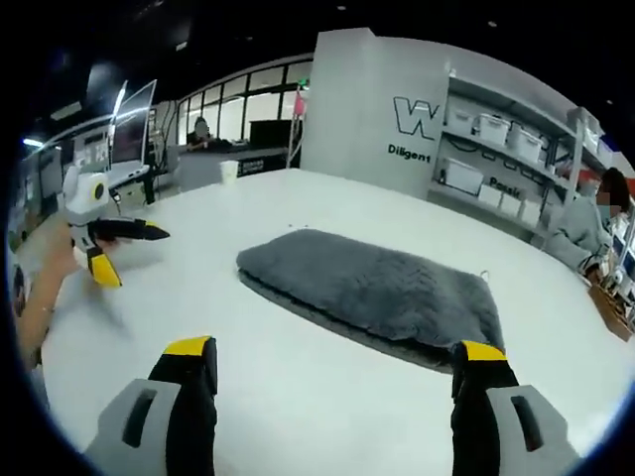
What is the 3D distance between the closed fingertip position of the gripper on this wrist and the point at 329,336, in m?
0.095

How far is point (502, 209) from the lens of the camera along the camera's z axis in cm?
152.9

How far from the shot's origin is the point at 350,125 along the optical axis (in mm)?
2303

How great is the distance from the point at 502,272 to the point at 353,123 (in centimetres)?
249.3

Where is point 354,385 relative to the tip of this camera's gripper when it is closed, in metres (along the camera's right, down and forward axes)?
(0.012, 0.072, 0.036)

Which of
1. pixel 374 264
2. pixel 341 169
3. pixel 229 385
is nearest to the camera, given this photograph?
pixel 229 385

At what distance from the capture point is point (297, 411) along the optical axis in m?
0.134

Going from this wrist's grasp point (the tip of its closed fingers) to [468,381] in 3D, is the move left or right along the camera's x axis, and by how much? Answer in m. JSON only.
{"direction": "right", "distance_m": 0.052}

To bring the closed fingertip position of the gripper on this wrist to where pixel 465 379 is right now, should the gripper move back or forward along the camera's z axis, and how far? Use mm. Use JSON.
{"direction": "back", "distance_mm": 61}

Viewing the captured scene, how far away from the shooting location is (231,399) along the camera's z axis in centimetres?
13.1

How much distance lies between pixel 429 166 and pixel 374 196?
6.147 ft

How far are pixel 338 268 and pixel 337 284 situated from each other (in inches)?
1.26

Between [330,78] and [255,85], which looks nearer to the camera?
[330,78]

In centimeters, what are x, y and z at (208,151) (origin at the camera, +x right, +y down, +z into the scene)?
(-140.9, -112.8, 197.4)

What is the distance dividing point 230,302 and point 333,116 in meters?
2.714

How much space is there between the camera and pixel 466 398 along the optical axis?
6.2 cm

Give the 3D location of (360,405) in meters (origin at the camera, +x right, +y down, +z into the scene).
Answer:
(0.027, 0.138, 0.145)

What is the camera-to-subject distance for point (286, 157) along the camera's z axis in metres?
2.612

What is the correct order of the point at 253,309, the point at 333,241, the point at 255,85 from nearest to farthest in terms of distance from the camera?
the point at 253,309 < the point at 333,241 < the point at 255,85

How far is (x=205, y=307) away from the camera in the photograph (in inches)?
8.49

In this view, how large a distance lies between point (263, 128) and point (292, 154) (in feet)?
3.897

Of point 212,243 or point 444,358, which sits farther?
point 212,243

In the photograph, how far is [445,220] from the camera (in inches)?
25.46

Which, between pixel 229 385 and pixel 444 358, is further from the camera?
pixel 444 358

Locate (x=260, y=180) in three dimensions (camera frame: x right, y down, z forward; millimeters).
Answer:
(-272, -264, 771)

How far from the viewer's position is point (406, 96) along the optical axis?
188.2 cm

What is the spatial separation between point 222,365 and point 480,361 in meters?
0.204
